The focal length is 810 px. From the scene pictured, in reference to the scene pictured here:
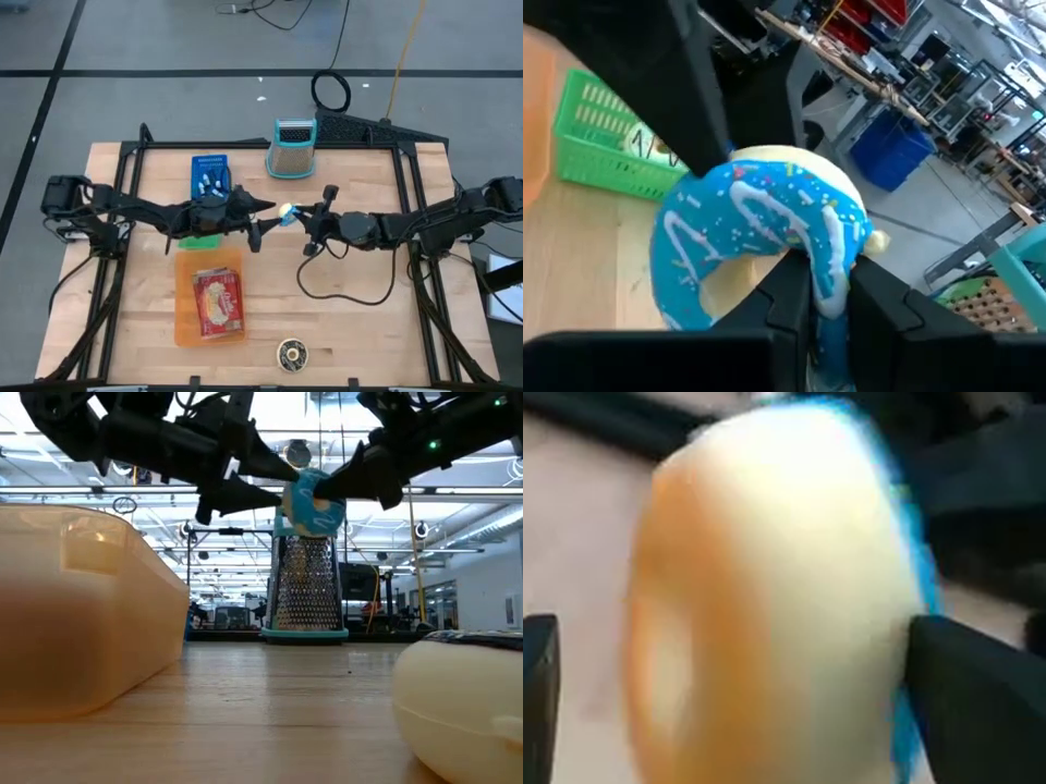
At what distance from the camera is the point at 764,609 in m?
0.108

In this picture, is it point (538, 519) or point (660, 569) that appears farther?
point (538, 519)

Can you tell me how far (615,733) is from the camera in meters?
0.349

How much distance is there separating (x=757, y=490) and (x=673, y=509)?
16 mm

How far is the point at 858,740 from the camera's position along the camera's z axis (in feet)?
0.371

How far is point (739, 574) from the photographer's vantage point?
0.108 meters

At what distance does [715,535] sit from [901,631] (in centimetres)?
2.8

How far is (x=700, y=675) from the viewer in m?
0.115

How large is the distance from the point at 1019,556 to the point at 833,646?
80 millimetres

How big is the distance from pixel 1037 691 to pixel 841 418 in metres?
0.052

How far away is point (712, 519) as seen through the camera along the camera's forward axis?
0.111 meters

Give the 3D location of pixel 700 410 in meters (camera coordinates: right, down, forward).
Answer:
(-0.065, -0.134, 0.598)

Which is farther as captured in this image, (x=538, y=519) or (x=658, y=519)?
(x=538, y=519)

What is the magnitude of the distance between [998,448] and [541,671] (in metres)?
0.098

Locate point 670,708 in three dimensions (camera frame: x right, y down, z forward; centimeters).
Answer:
(-1.7, 1.8, 12.0)

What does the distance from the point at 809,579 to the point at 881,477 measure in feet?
0.067

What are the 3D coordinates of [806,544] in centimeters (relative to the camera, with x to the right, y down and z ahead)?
(0.3, -0.6, 10.8)

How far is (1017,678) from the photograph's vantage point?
90mm

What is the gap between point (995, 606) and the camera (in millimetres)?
533

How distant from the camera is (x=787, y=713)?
109 mm
